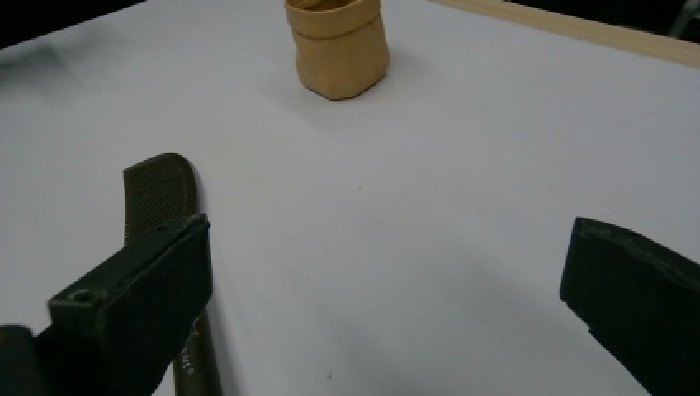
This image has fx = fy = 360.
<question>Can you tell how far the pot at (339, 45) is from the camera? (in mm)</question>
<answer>Roughly 277 mm from the viewpoint.</answer>
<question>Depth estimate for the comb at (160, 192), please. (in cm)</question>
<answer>Maybe 25.6 cm.</answer>
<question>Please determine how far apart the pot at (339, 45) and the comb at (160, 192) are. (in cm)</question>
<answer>The distance is about 17.3 cm.</answer>
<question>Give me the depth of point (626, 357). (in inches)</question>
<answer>The depth is 2.9 in.</answer>
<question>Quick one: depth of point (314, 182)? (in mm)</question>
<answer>The camera is 253 mm from point (314, 182).</answer>
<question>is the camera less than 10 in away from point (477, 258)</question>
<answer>yes</answer>
